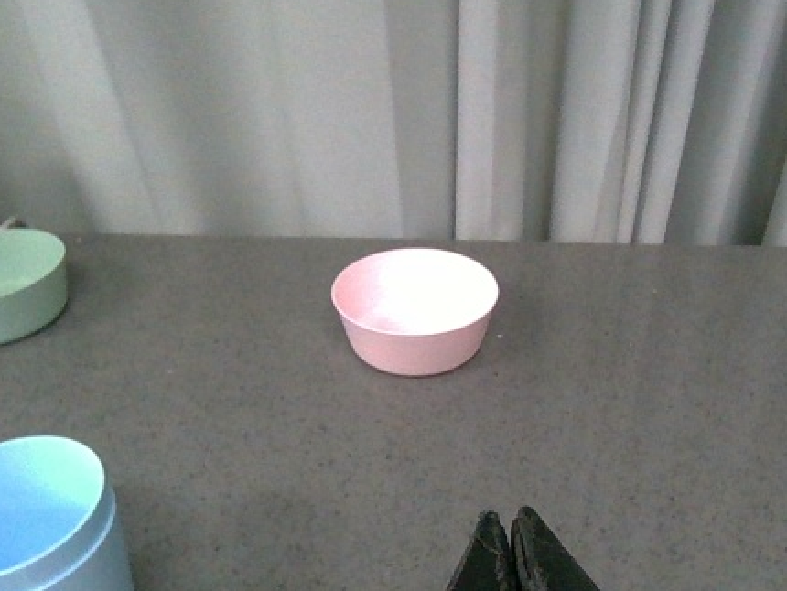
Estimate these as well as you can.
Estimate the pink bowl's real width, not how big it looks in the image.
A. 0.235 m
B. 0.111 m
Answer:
B
